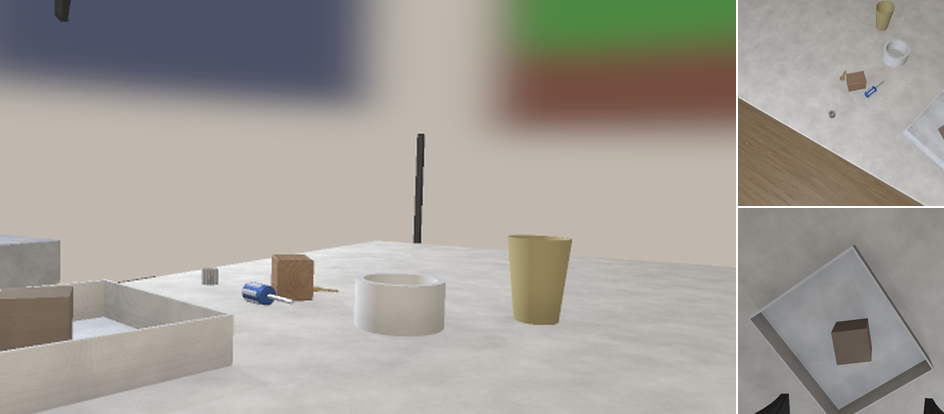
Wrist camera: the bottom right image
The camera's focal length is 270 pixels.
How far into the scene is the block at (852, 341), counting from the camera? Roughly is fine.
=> 38 cm.
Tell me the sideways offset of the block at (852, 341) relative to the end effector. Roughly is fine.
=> It comes to 2 cm to the left.
